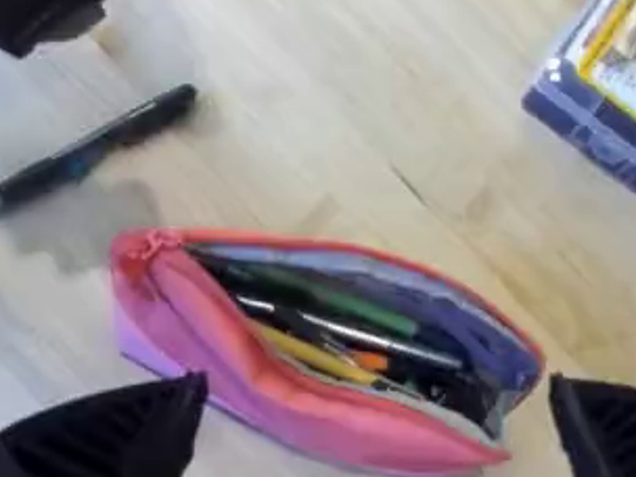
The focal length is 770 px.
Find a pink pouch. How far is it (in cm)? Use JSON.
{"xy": [373, 429], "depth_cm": 36.7}
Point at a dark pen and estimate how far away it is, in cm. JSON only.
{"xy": [57, 170], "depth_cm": 43.3}
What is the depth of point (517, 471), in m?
0.458
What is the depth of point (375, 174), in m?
0.486
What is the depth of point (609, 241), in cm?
51.5
